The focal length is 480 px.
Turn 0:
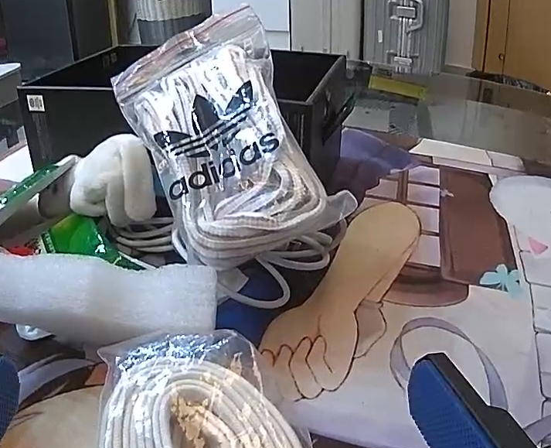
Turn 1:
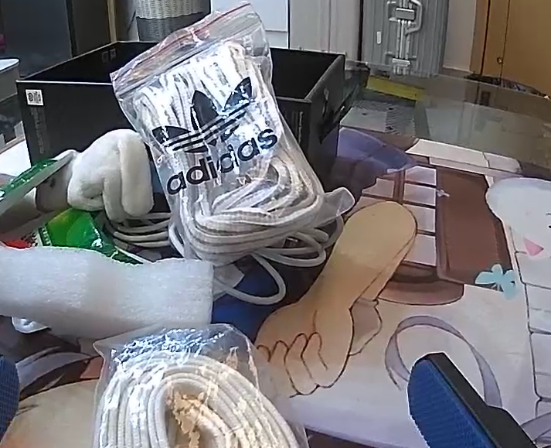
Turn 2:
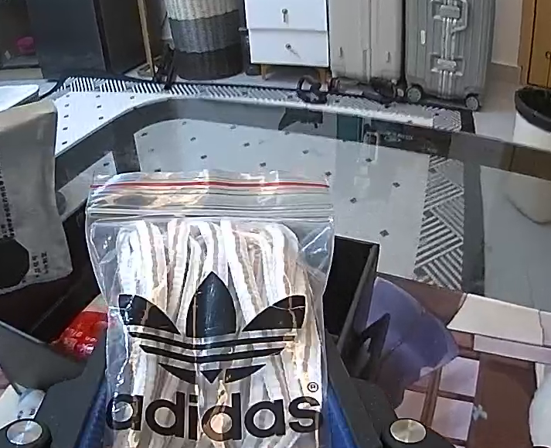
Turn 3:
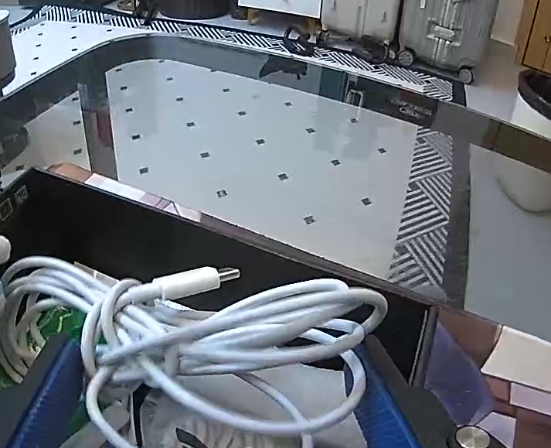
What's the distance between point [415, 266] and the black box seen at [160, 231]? 17.5 cm
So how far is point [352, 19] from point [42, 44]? 121.9 cm
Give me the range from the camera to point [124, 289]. 12.0 cm
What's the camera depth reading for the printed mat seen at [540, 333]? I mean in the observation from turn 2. 27.3 cm
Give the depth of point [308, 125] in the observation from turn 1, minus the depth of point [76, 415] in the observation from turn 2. 13.2 cm
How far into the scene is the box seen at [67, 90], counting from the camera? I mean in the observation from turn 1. 23.5 cm
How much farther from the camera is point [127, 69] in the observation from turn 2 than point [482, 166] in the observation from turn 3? 185.0 cm
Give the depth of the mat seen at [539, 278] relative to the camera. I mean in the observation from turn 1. 22.5 cm
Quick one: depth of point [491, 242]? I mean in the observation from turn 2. 37.3 cm
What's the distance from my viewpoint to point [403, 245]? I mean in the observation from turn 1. 24.7 cm
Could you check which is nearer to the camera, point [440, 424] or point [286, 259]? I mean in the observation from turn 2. Point [286, 259]
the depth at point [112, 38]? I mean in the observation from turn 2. 209.9 cm
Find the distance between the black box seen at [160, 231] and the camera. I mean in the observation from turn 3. 18.5 cm
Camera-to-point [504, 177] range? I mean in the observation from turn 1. 32.7 cm
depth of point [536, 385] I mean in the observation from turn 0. 16.4 cm
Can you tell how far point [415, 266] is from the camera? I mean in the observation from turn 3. 29.3 cm
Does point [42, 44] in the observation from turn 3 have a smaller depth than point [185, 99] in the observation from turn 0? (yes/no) No
